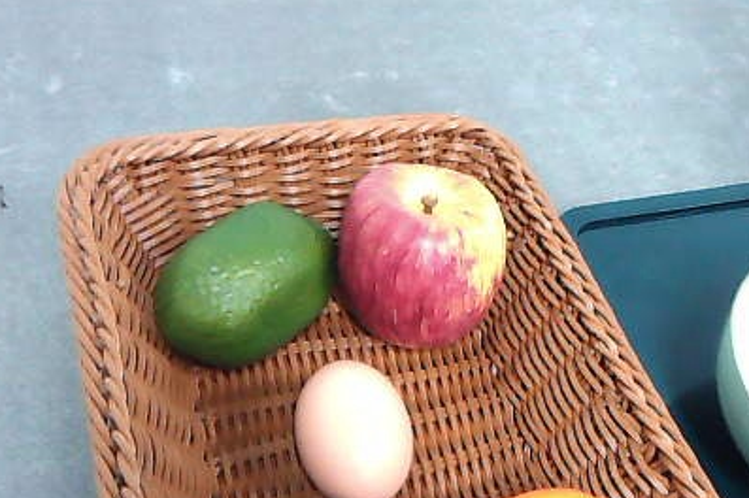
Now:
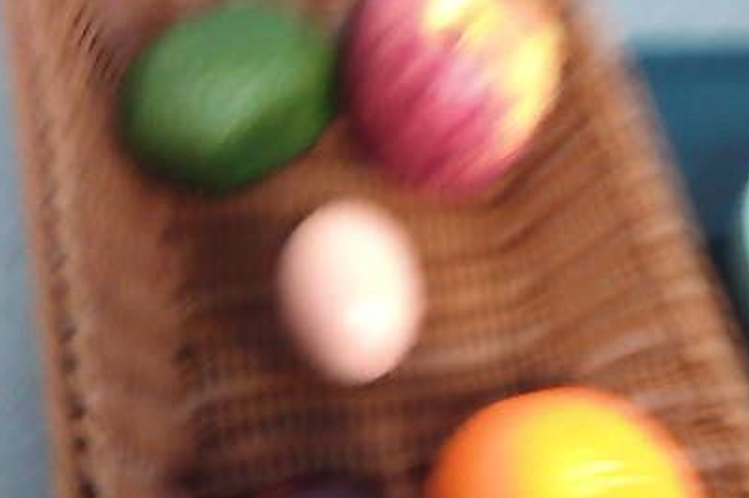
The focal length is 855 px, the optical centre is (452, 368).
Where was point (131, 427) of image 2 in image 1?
out of view
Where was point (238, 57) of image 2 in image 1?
[248, 254]
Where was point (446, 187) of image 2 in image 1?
[428, 340]
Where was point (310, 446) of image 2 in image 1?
out of view
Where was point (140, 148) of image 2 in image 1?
[173, 335]
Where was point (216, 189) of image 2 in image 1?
[236, 362]
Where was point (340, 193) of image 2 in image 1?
[342, 355]
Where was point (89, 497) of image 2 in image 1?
out of view
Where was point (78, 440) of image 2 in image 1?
out of view
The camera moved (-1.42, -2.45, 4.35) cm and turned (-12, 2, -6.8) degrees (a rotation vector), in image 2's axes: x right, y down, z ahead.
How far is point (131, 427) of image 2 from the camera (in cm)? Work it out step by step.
Match in image 1: out of view, so can't triangulate
Depth by eye: about 23.5 cm
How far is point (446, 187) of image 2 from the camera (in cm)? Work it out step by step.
Match in image 1: (428, 340)
Lens distortion: small
With the camera's turn undone = (428, 340) rotated by (12, -2, 6.8) degrees = (411, 152)
Shift in x = 411 - 446 = -35 px
Pixels from centre = 411 - 452 = -41 px
Depth = (focal length * move right - pixels from centre * move ahead) / shift = (855 * (-1.42) - (-41) * 4.35) / (-35) = (-1214.1 - (-178.35)) / (-35) = -1035.75 / (-35) = 29.6 cm
